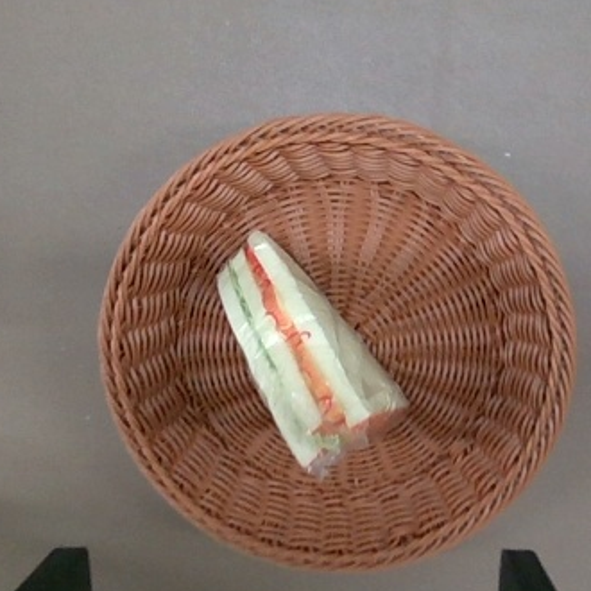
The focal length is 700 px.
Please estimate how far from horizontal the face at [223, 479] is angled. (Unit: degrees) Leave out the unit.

57

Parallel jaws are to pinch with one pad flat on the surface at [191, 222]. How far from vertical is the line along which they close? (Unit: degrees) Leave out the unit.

62

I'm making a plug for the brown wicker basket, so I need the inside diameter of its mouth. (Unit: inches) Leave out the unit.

10.8

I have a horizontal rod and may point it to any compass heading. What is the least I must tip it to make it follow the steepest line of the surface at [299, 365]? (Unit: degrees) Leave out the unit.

42

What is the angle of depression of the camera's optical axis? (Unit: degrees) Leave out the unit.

77

